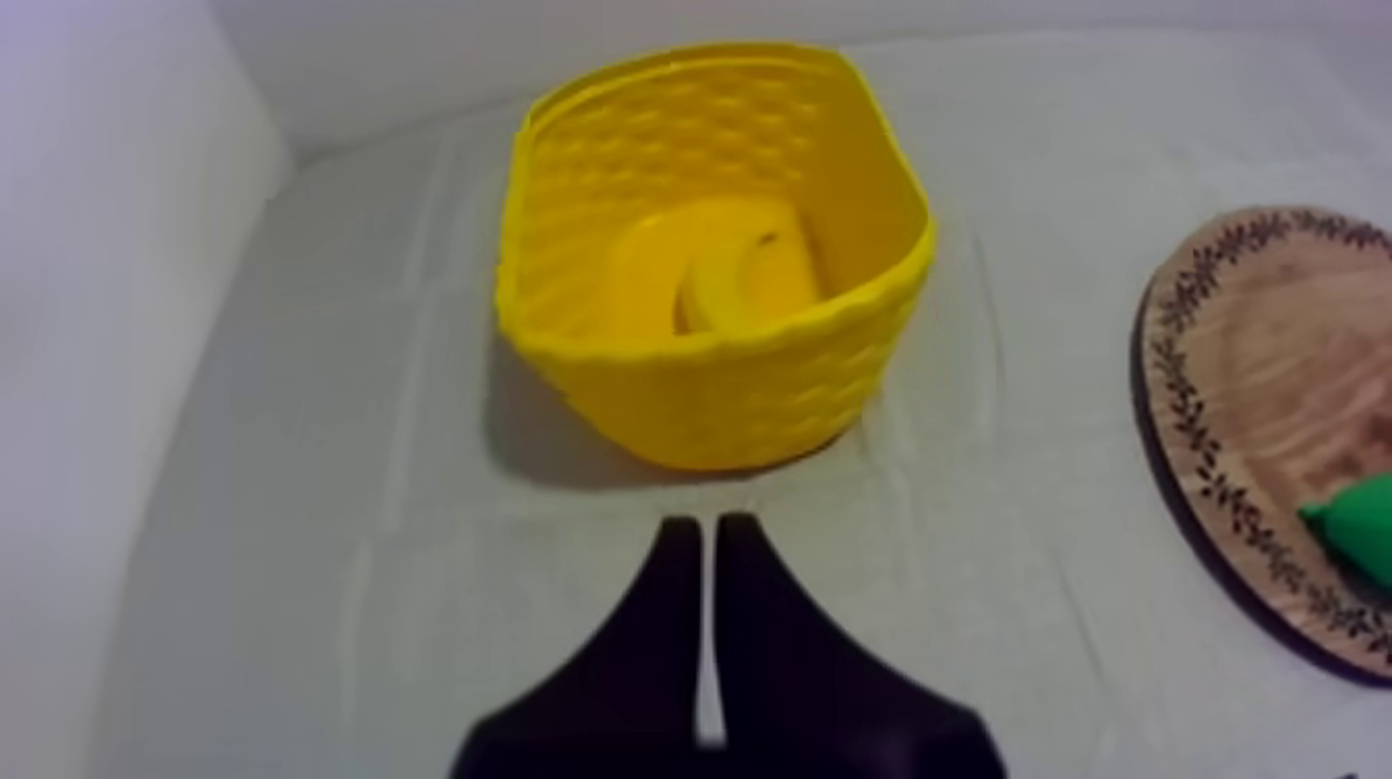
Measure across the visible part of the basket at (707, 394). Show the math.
Actual size ≈ 19.3 cm
Edge pixels: (500, 257), (933, 257)
Size in the image = 933 - 500 = 433 px
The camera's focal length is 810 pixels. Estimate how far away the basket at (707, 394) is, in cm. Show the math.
Distance = focal length × actual size / size in the image = 810 × 19.3 / 433 = 36.1 cm
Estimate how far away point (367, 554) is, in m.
0.409
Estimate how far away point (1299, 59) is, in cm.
55.3
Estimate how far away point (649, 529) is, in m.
0.392
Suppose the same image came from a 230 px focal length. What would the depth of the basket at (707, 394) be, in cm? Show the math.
Distance = focal length × actual size / size in the image = 230 × 19.3 / 433 = 10.3 cm
